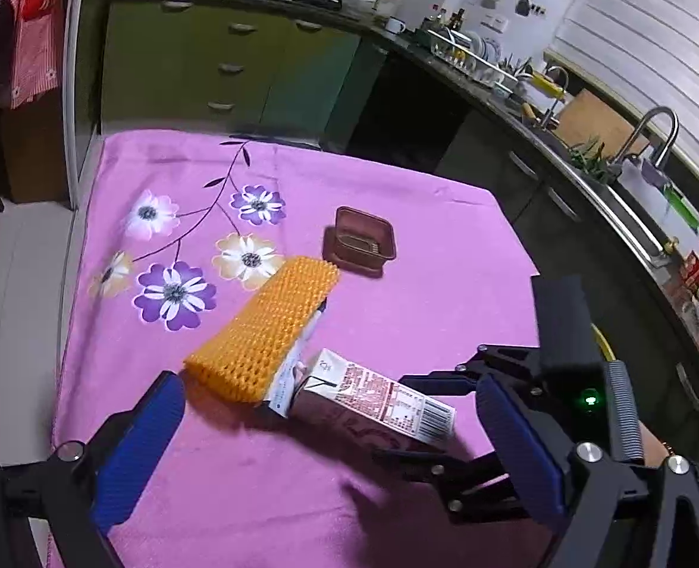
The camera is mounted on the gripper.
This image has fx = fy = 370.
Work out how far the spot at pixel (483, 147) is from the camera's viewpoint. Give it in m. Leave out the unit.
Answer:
1.113
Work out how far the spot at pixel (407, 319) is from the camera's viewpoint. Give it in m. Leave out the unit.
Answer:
0.374
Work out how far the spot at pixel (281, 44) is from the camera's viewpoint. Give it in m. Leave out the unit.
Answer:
1.478
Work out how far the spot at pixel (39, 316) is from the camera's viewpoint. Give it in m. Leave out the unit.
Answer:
0.817
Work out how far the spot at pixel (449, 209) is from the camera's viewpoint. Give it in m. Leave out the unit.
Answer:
0.550
